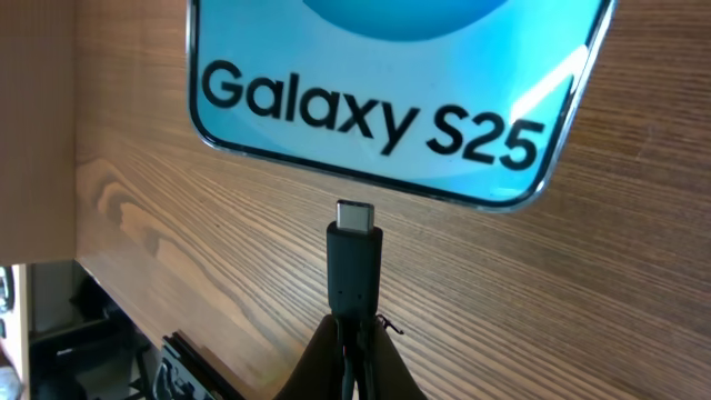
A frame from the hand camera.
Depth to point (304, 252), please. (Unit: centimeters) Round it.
33 cm

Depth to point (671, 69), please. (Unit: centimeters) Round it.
17 cm

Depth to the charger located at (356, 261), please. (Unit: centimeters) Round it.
9 cm

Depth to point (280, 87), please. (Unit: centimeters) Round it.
7 cm

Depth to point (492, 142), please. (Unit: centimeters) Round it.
6 cm

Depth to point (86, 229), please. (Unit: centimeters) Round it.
67 cm

